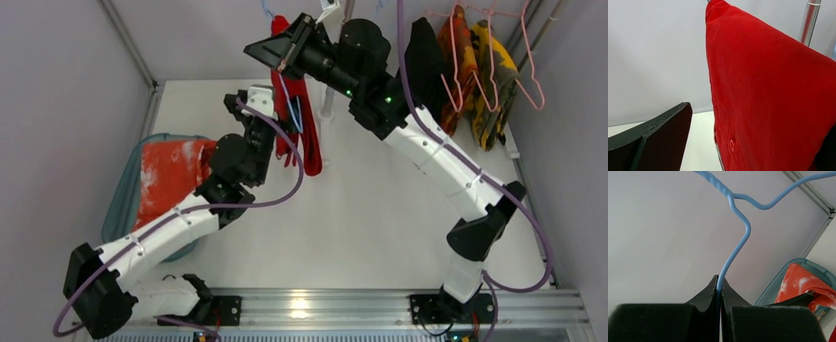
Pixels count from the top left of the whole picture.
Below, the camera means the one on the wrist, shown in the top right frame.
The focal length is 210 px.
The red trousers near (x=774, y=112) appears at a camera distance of 12 centimetres.
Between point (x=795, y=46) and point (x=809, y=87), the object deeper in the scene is point (x=795, y=46).
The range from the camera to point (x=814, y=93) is 10 centimetres.
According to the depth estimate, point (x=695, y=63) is 60 centimetres from the camera.
